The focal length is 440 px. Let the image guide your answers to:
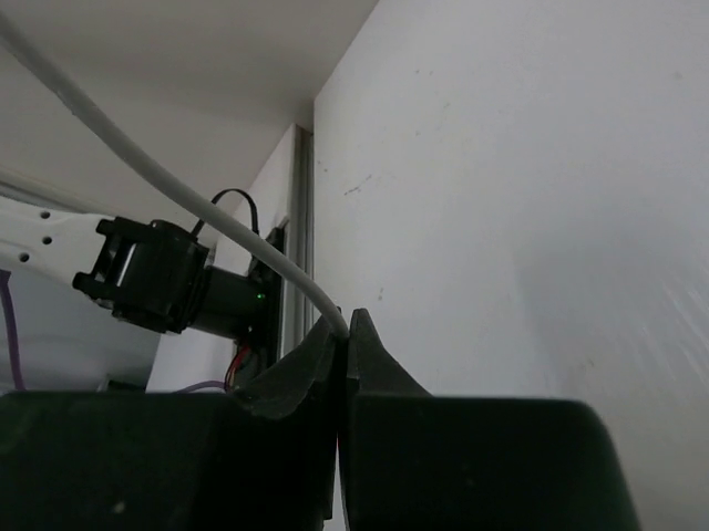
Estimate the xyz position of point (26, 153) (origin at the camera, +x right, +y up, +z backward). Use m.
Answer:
(-0.460, 0.149, -0.584)

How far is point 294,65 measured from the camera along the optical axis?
541 mm

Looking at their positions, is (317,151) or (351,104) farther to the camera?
(317,151)

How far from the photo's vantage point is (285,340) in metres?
0.359

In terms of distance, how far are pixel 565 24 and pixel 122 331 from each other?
274.2 cm

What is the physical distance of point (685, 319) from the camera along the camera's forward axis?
5.06 inches

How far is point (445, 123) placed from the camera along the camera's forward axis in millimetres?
281

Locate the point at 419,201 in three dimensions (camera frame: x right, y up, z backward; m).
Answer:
(0.035, 0.038, -0.275)

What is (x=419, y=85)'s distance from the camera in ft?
1.088

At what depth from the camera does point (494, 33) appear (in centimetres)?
27.0

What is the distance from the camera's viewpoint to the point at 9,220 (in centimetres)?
32.2

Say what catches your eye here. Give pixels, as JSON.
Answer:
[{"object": "long thin pale cable", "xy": [166, 183]}]

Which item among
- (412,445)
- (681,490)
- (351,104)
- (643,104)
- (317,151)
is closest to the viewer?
(412,445)

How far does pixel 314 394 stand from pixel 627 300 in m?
0.120

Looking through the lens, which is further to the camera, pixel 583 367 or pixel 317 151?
pixel 317 151

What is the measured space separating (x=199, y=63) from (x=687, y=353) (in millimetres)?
567

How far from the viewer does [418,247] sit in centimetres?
25.9

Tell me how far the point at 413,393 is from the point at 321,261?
0.979 ft
